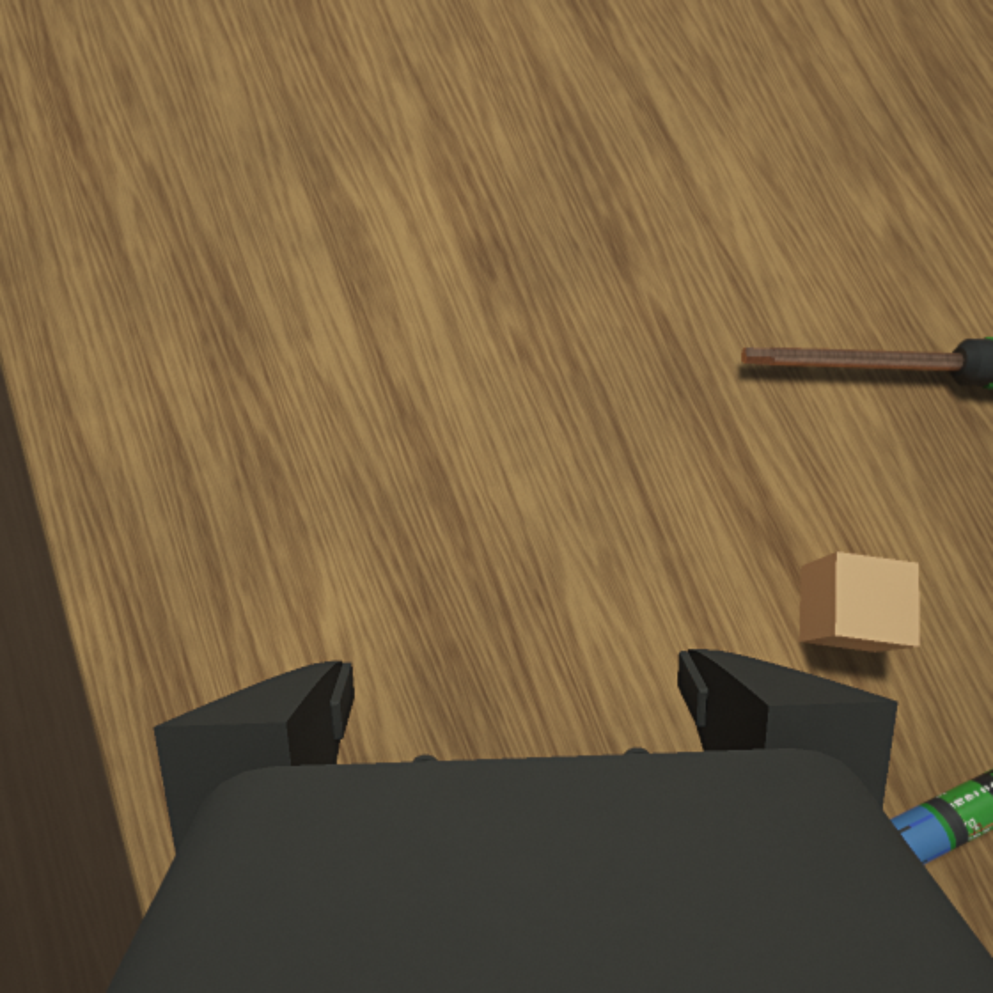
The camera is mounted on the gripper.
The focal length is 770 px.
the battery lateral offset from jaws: right: 13 cm
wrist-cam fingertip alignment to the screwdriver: right: 16 cm, then up: 6 cm
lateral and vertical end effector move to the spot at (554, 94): right: 2 cm, then up: 16 cm
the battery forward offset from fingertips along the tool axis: 3 cm
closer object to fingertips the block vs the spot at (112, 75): the block
